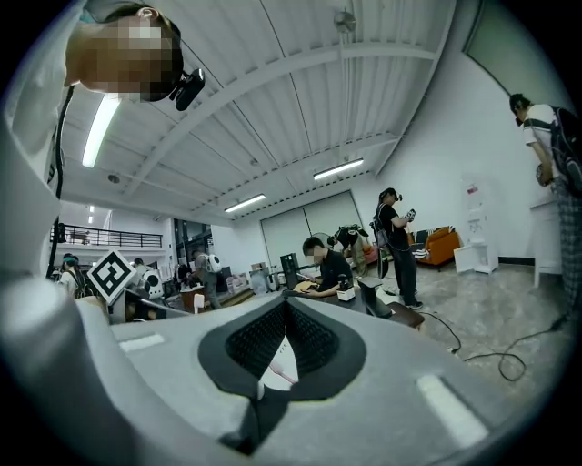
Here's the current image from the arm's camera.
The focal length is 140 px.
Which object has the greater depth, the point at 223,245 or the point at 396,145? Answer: the point at 223,245
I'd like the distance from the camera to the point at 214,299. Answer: about 265 cm
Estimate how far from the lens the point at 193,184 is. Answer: about 251 cm
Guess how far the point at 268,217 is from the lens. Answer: about 465 cm
